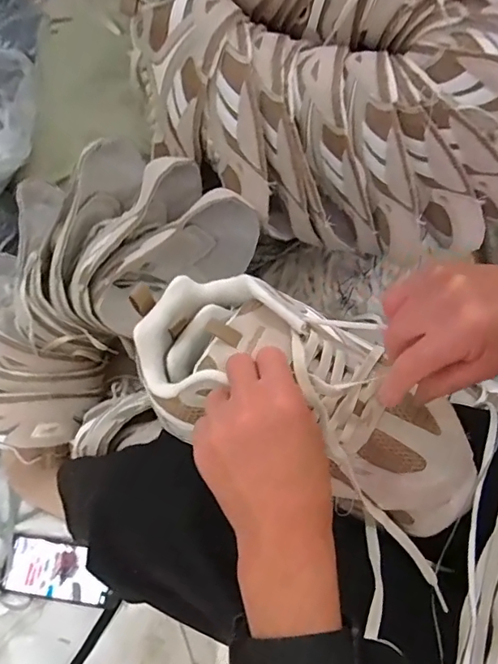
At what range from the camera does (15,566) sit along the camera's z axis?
66.8 cm

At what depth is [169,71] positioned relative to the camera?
0.555 metres

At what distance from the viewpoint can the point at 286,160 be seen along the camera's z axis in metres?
0.550

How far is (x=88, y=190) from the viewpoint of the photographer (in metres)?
0.643

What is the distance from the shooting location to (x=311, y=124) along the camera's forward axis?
1.754ft

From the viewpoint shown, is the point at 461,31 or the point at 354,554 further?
the point at 461,31

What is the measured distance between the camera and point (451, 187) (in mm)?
541

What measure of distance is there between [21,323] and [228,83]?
1.276 feet

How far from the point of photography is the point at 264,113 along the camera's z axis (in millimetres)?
541

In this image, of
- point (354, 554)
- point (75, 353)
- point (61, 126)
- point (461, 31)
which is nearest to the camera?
point (354, 554)

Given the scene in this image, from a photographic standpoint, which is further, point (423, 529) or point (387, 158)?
point (387, 158)

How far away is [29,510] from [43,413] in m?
0.166

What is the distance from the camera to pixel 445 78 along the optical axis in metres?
0.505

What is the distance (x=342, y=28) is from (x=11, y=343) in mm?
535

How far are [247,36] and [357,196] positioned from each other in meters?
0.194

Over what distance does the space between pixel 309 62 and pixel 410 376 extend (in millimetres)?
408

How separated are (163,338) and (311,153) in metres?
0.307

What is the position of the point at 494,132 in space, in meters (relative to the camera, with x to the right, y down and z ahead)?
(0.257, -0.204, 0.501)

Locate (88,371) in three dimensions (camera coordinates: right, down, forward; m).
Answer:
(-0.218, 0.060, 0.697)

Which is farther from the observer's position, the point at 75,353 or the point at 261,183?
the point at 75,353

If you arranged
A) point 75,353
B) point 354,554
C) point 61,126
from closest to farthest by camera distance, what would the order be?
1. point 354,554
2. point 75,353
3. point 61,126

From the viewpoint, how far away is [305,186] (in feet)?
1.813

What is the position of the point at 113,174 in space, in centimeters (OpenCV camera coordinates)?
(-16.2, -18.9, 64.6)
